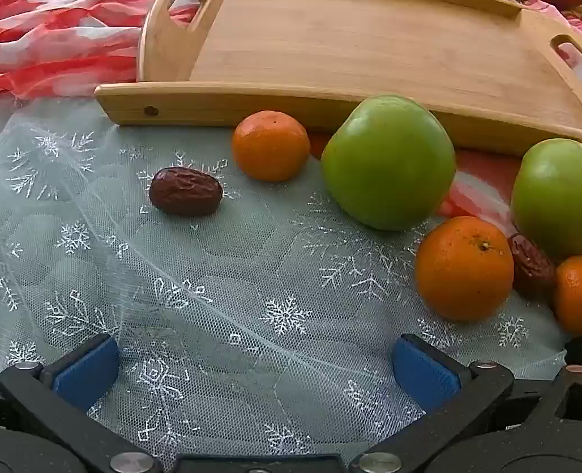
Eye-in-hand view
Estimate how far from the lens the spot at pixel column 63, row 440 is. 2.4 inches
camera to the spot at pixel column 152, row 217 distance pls 7.0 inches
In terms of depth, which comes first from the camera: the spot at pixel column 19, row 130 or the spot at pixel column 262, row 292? the spot at pixel column 262, row 292
